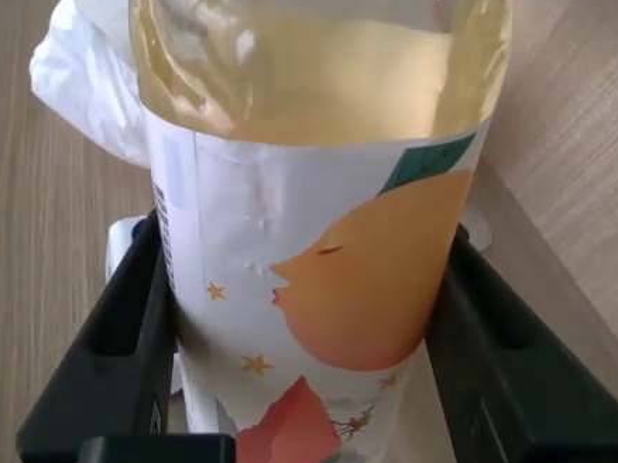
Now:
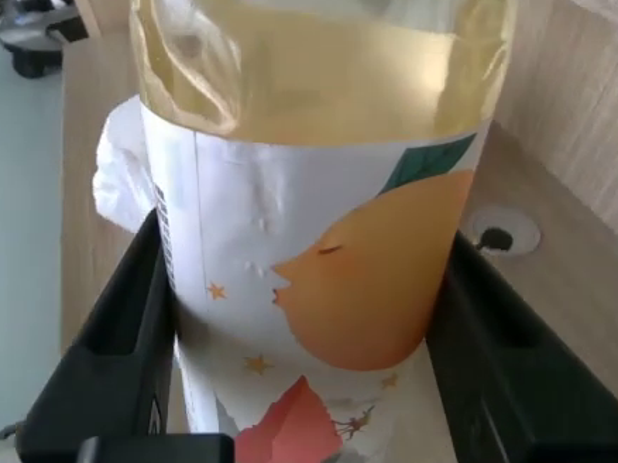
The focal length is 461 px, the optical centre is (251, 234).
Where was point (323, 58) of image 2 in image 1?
moved
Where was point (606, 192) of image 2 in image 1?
[558, 210]
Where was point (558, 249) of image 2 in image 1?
[505, 253]
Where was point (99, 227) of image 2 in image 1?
[28, 109]
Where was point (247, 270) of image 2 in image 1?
moved
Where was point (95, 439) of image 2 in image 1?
on the gripper
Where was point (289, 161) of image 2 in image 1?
moved
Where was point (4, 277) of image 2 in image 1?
out of view
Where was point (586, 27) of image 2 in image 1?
[586, 48]
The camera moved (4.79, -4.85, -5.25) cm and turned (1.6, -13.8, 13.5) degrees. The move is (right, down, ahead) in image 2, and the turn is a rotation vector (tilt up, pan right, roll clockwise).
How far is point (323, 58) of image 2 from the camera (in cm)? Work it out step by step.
In image 1: it moved, so can't triangulate
Estimated depth ≈ 6.6 cm
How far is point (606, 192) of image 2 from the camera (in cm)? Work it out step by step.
In image 1: (558, 210)
Lens distortion: small
With the camera's turn undone = (558, 210) rotated by (-1.6, 13.8, -13.5) degrees = (733, 117)
Parallax in x = 733 - 606 = 127 px
Pixels from centre = 733 - 251 = 482 px
Depth = (focal length × move right - pixels from centre × move ahead) / parallax = (461 × 4.79 - 482 × (-5.25)) / 127 = (2208.19 - (-2530.5)) / 127 = 4738.69 / 127 = 37.3 cm
